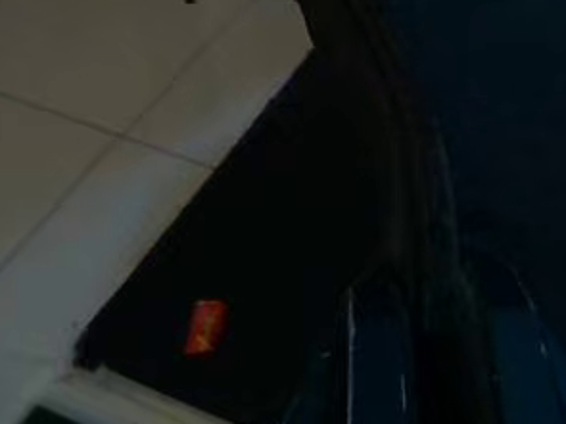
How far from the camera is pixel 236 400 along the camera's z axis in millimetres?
885

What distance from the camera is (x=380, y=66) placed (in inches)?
4.51

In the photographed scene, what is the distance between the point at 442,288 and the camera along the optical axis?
0.089 m

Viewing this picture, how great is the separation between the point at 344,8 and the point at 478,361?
0.068 m

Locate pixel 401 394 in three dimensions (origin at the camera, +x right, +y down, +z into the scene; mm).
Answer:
(12, 18, 77)

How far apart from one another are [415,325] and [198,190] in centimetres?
102.7

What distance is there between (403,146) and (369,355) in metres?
0.034

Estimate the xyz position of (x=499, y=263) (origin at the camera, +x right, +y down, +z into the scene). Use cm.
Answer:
(2.5, 0.6, 8.9)

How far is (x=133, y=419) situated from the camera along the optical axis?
2.942ft

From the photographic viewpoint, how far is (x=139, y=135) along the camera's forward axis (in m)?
1.213

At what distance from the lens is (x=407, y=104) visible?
0.109 metres

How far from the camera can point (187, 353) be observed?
93.7 cm

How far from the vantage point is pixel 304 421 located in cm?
8.5

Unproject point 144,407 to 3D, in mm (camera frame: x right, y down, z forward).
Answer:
(-151, 216, 903)

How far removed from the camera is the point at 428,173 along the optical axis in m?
0.103
